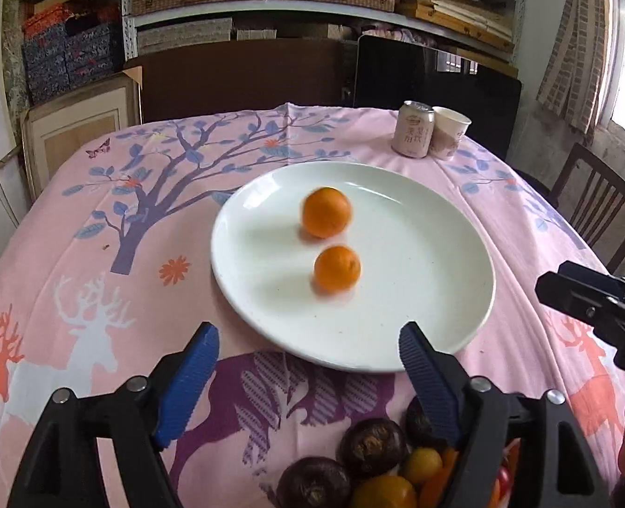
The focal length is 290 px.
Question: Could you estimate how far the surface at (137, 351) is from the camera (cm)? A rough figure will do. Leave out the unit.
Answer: 18

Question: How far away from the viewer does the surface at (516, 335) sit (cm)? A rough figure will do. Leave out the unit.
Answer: 21

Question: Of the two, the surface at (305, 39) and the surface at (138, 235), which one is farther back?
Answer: surface at (305, 39)

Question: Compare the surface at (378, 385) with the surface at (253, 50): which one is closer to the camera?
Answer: surface at (378, 385)

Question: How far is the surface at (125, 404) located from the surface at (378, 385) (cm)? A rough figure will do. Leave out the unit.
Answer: 17

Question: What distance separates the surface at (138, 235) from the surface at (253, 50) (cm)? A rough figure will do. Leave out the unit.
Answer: 99

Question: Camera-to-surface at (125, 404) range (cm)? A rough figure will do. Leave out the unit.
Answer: 6

